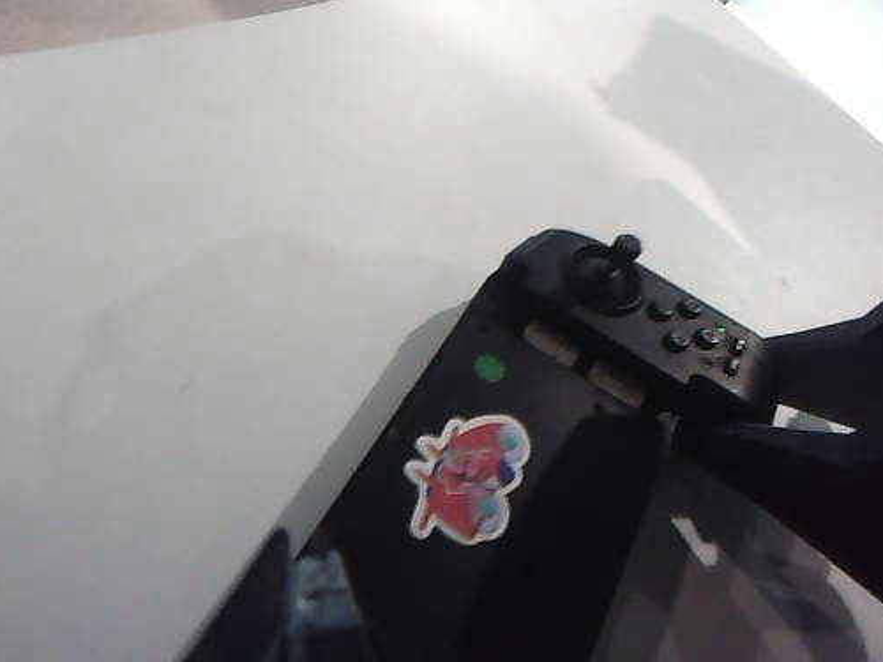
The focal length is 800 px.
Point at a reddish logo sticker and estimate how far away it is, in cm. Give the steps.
Location: (470, 466)
Opposite edges: (467, 421), (467, 544)
Apparent size = 544 - 421 = 123 px
True size: about 3.8 cm
Distance = focal length * true size / apparent size = 800 * 3.8 / 123 = 24.7 cm
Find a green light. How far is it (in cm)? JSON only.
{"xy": [490, 366], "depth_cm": 27.7}
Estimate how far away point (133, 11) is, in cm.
146.9
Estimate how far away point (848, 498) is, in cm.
24.7
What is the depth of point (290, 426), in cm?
27.3
